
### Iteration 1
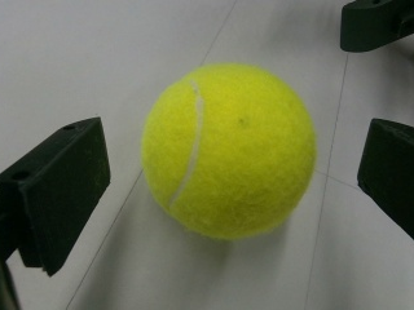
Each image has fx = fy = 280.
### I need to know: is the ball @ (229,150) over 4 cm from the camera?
yes

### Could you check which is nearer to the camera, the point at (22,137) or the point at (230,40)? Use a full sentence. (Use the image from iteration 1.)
Between the point at (22,137) and the point at (230,40), the one more in the foreground is the point at (22,137).


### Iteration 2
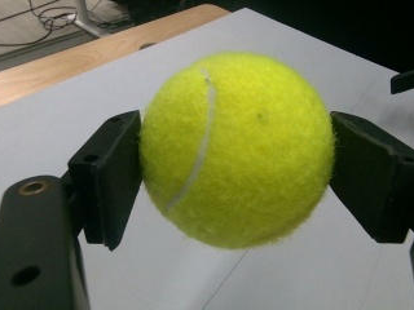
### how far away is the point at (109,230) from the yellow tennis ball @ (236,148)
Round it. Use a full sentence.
Between the yellow tennis ball @ (236,148) and the point at (109,230), the distance is 4 cm.

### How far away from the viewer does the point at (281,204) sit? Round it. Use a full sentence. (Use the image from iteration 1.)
The distance from the camera to the point at (281,204) is 9 cm.


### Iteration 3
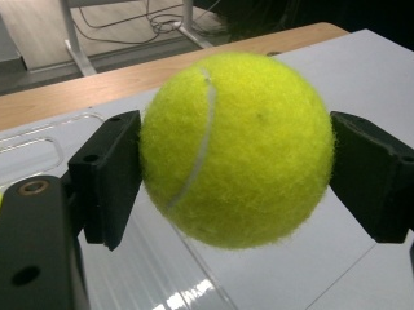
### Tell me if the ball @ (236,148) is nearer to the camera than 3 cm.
no

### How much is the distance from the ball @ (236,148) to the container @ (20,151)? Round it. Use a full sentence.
The actual distance between the ball @ (236,148) and the container @ (20,151) is close to 29 cm.

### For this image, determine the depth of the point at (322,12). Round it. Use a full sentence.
The z-distance from the camera to the point at (322,12) is 139 cm.

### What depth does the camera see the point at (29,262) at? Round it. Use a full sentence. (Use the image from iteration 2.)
Measured from the camera, the point at (29,262) is 5 cm away.


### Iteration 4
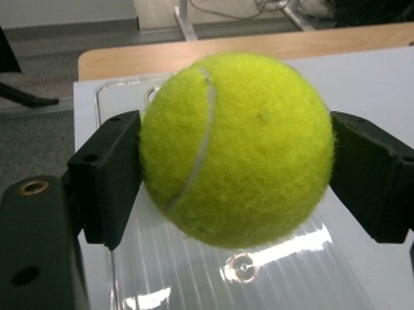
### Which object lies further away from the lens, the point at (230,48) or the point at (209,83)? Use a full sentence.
As for the point at (230,48) and the point at (209,83), the farther away is the point at (230,48).

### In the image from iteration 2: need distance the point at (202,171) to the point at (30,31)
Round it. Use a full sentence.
The actual distance between the point at (202,171) and the point at (30,31) is close to 220 cm.

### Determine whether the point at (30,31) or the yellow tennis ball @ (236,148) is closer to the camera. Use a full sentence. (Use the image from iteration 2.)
When the point at (30,31) and the yellow tennis ball @ (236,148) are compared by distance to the camera, the closer is the yellow tennis ball @ (236,148).

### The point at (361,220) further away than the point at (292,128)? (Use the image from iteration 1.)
yes

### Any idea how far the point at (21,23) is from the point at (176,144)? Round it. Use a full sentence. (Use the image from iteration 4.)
In the real scene, the point at (21,23) and the point at (176,144) are separated by 186 cm, point to point.

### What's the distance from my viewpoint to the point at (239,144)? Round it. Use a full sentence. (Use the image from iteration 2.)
The distance from the camera to the point at (239,144) comes out to 6 cm.

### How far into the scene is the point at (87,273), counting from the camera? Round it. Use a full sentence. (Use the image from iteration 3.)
Along the camera's viewing axis, the point at (87,273) is 20 cm out.

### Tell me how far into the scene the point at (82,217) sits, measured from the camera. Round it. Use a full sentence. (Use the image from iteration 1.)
Measured from the camera, the point at (82,217) is 8 cm away.

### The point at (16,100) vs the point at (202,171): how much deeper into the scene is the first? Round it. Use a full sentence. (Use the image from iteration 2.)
The point at (16,100) is more remote from the camera than the point at (202,171) by 26 cm.

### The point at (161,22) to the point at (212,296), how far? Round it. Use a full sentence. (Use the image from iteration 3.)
The segment joining the point at (161,22) and the point at (212,296) has a length of 229 cm.

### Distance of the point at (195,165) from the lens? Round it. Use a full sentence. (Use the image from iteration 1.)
The distance between the lens and the point at (195,165) is 8 cm.

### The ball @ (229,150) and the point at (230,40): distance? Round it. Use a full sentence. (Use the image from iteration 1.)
The ball @ (229,150) and the point at (230,40) are 13 cm apart.

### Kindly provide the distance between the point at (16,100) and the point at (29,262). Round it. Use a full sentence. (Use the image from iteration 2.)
The real-world distance between the point at (16,100) and the point at (29,262) is approximately 34 cm.

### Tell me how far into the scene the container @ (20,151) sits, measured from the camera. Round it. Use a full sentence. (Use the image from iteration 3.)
The container @ (20,151) has a depth from the camera of 28 cm.

